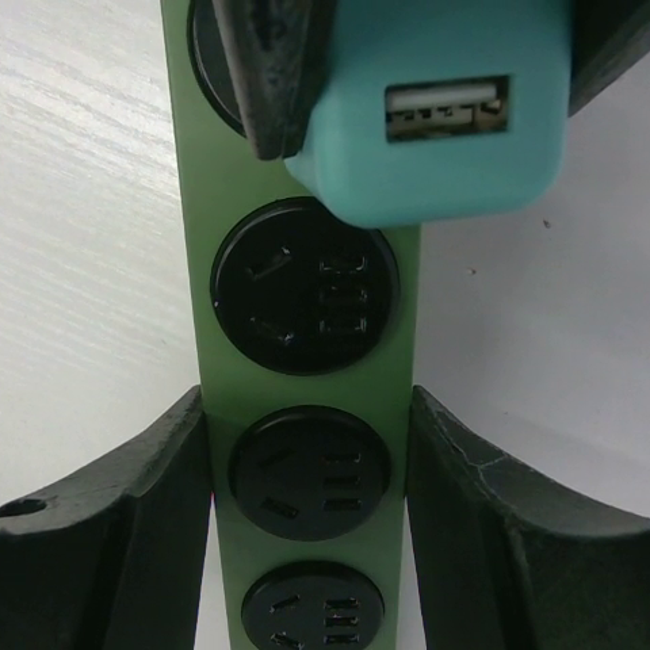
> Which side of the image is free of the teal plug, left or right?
left
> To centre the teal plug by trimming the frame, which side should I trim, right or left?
left
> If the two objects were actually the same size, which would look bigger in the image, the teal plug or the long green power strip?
the teal plug
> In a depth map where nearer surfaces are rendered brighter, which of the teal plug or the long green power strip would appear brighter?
the teal plug
